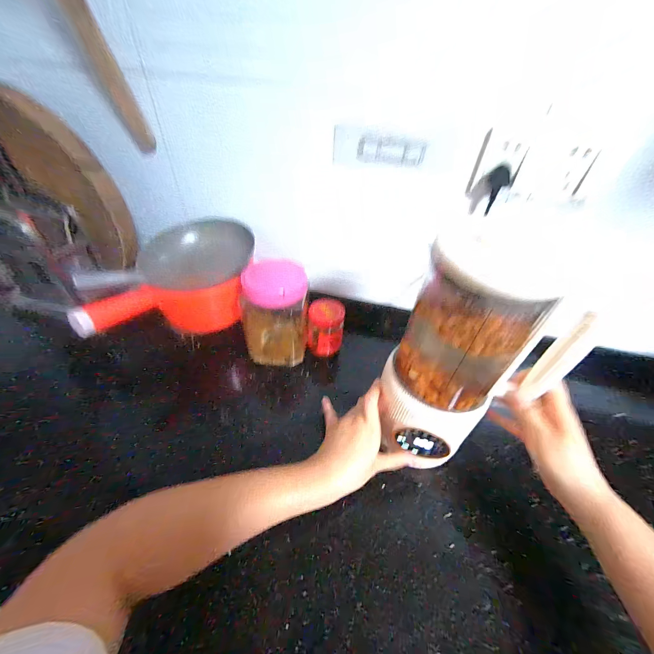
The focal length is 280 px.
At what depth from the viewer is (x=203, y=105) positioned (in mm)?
511

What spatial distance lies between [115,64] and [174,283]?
32.5 centimetres

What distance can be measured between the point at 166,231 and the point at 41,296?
0.35 meters

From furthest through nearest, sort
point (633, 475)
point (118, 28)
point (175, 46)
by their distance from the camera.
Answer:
point (633, 475), point (175, 46), point (118, 28)

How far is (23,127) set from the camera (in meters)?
0.40

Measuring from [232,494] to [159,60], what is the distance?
645 millimetres

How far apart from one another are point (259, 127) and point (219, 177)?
0.451 ft

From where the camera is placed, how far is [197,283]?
50.1cm

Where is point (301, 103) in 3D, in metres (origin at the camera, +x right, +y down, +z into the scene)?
(-0.056, -0.496, 0.617)

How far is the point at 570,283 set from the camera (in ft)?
2.36

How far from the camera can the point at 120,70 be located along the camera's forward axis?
0.42 meters

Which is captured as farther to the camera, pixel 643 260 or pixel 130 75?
pixel 643 260

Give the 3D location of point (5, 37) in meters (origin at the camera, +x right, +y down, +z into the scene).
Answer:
(-0.489, -0.441, 0.423)

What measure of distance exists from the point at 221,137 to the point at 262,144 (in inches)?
3.57

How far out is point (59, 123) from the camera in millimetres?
421

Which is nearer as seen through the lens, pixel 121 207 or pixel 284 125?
pixel 121 207

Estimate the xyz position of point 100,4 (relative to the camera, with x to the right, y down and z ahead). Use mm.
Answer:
(-302, -430, 371)

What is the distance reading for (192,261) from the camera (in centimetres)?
49.9

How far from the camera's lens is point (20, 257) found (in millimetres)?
539

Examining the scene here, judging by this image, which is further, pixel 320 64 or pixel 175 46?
pixel 320 64

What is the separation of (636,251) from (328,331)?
68.9cm

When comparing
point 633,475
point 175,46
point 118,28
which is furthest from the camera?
point 633,475

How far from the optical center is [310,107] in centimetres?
63.0
